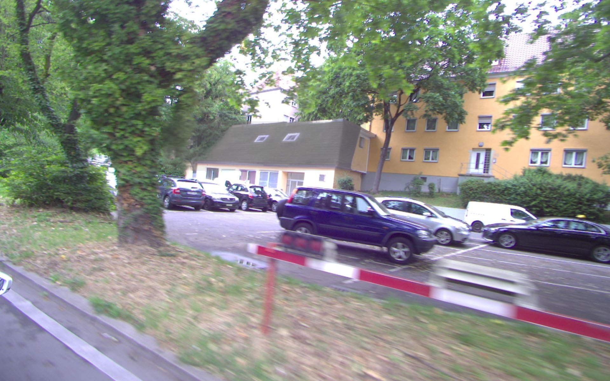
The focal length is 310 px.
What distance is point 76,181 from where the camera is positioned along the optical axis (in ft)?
26.3

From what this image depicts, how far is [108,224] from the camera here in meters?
7.35

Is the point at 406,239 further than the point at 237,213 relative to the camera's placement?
No

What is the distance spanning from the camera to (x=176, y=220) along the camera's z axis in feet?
37.3

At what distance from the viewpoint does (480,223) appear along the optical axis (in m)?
18.9

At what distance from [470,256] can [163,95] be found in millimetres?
9686

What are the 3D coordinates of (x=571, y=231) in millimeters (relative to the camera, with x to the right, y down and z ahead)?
(10020, 1179, 11850)

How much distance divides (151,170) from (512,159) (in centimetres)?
2826

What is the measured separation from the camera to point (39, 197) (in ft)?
24.7

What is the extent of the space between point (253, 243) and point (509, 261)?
7941 mm

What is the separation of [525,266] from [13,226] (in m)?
12.6

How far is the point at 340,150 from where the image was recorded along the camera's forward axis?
2797 cm

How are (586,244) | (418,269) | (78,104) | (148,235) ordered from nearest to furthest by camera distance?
1. (78,104)
2. (148,235)
3. (418,269)
4. (586,244)

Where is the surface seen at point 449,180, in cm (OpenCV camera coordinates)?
(1273, -160, 2786)

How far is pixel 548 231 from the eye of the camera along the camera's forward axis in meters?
11.9

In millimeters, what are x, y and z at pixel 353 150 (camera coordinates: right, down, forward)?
(4484, -4400, 29735)

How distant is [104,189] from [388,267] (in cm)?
769

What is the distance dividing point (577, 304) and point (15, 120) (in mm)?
23747

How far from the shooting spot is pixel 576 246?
11.6 meters

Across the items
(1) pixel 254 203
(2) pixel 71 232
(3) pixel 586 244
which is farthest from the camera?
(1) pixel 254 203

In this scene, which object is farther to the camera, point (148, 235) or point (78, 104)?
point (148, 235)

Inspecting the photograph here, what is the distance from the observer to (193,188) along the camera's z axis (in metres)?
14.7

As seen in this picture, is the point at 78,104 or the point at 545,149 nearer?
the point at 78,104
